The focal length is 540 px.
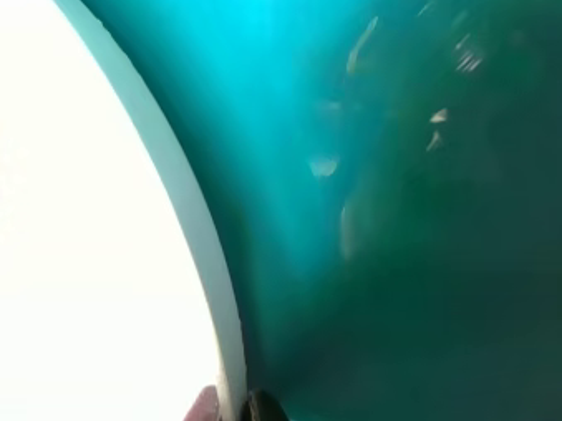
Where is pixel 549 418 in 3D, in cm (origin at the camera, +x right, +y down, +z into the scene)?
(4.0, 3.1, 8.2)

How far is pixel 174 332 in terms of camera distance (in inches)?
3.95

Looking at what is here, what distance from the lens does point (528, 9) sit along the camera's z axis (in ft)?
0.229

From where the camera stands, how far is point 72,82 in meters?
0.093

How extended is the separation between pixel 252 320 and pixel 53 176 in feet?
0.158

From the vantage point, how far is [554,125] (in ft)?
0.237

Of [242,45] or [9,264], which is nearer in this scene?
[242,45]

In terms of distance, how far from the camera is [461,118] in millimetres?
76

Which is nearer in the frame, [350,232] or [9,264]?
[350,232]

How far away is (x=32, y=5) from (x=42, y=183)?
0.112 ft

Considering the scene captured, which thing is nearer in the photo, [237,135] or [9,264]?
[237,135]

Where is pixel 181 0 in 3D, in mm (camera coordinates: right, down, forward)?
(-17, -35, 88)

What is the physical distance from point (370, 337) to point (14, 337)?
0.296ft

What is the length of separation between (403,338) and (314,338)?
1.6cm

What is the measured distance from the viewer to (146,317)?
103 millimetres

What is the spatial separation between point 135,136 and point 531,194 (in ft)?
0.193

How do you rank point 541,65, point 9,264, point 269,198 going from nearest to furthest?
point 541,65 < point 269,198 < point 9,264

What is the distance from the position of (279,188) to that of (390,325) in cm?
2.9

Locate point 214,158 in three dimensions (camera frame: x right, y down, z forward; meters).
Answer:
(-0.012, -0.009, 0.093)

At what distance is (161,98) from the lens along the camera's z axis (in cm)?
9.4

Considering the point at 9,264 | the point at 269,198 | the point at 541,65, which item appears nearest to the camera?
the point at 541,65

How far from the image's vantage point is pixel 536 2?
69 millimetres

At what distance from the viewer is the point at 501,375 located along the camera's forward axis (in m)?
0.084
